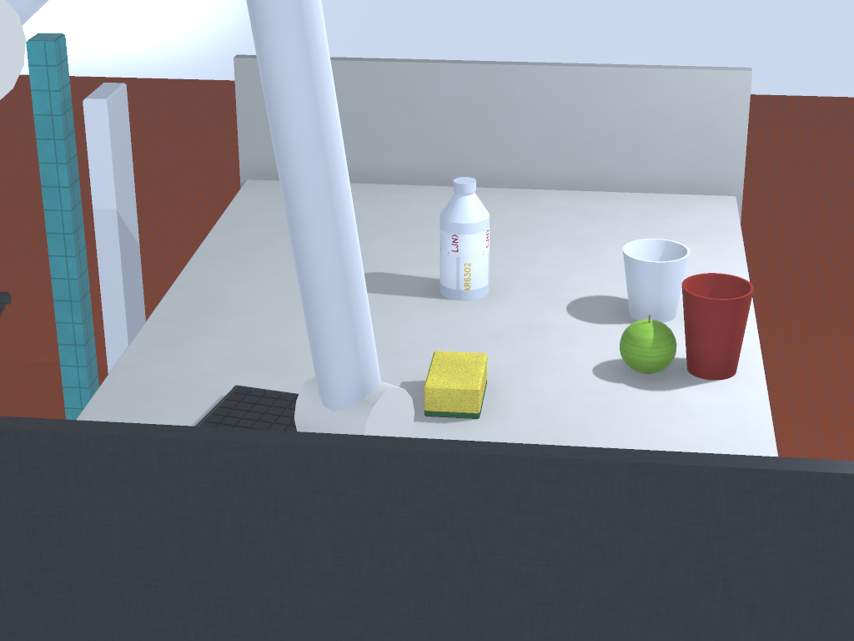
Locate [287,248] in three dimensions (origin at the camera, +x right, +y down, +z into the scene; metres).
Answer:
(-0.202, -0.104, 2.316)

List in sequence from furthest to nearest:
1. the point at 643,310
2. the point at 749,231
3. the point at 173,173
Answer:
the point at 173,173
the point at 749,231
the point at 643,310

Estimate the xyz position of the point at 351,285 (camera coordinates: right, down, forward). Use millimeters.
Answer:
(-67, -31, 1424)

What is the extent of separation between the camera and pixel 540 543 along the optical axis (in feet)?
3.955

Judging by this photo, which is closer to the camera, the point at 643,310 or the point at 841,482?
the point at 841,482

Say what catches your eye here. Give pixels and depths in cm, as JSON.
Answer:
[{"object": "sponge", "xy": [455, 385], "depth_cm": 180.6}, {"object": "cup", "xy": [715, 323], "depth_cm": 186.6}]

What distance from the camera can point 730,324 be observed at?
6.127 ft

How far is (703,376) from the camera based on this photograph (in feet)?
6.254

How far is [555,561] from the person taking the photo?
1.210 metres

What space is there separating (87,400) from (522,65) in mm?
1447

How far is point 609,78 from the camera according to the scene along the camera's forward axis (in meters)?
2.466

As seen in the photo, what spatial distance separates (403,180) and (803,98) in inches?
160.16

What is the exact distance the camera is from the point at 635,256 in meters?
2.087

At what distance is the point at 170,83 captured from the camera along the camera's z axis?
6.566 meters

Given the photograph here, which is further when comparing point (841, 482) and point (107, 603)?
point (107, 603)

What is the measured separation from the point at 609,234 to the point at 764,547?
1.212 metres

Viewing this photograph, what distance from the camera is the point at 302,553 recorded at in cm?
123.5

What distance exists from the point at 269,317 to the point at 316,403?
1.953ft
